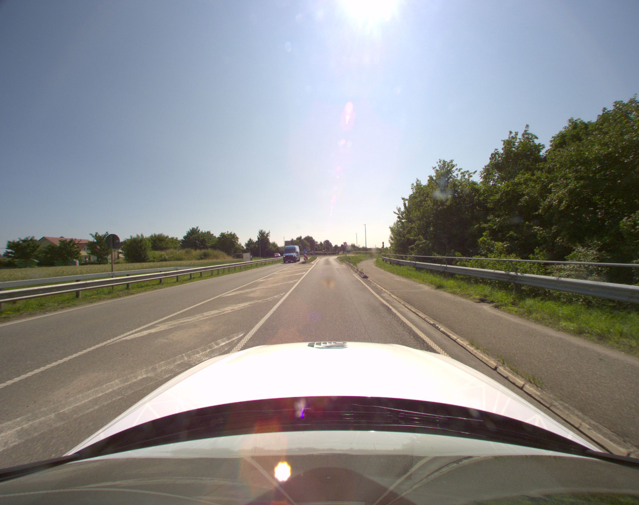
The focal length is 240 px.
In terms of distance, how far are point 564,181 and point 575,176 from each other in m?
0.96

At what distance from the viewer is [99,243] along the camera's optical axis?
6460 centimetres

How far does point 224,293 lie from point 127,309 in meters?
2.99

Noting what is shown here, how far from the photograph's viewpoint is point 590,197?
311 inches

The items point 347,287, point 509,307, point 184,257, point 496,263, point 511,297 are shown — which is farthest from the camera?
point 184,257

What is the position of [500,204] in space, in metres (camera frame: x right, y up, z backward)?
(7.46, 1.96, -10.14)

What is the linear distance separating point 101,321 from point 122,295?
4207 mm

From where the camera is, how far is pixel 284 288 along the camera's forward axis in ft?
32.5

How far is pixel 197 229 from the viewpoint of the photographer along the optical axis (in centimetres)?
7233

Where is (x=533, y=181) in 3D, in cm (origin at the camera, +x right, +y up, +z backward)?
(728, 239, -830)

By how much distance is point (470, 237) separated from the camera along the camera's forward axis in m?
12.9

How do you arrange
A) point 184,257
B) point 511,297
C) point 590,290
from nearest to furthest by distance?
point 590,290 < point 511,297 < point 184,257

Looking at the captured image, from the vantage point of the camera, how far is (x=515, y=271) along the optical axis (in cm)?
699

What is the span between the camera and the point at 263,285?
11.2 meters

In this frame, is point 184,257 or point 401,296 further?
point 184,257

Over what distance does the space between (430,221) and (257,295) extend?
40.1 ft

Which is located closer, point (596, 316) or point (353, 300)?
point (596, 316)

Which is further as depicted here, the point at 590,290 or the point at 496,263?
the point at 496,263

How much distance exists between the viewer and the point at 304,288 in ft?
32.8

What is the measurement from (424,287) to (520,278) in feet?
11.0

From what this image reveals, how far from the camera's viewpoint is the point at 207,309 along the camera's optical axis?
649 cm

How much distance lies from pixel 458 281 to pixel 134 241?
6925 centimetres

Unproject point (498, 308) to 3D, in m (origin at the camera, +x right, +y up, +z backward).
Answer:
(4.33, -1.40, -5.94)
